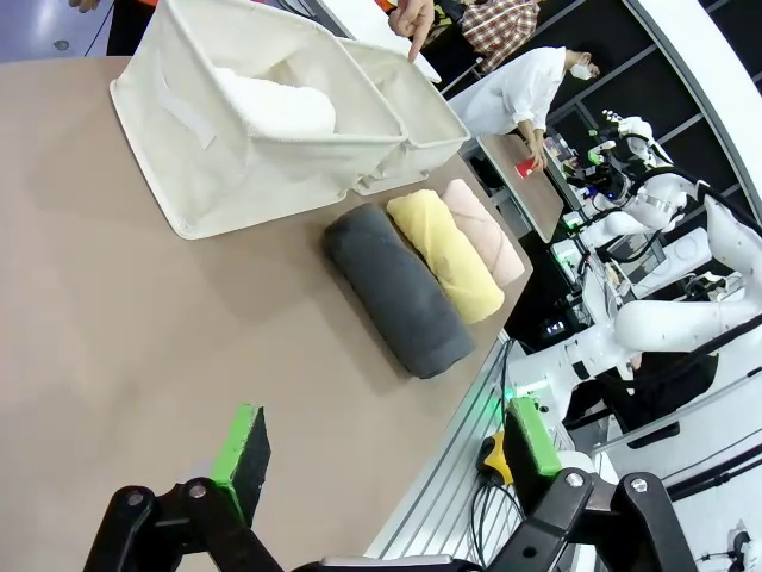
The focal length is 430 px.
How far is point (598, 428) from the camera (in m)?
2.653
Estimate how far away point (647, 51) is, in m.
3.072
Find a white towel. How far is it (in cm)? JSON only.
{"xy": [279, 112], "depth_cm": 44.0}
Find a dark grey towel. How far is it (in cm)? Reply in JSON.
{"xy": [403, 298], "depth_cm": 46.8}
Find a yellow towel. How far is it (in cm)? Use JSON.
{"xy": [419, 213], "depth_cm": 62.3}
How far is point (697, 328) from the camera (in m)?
0.738
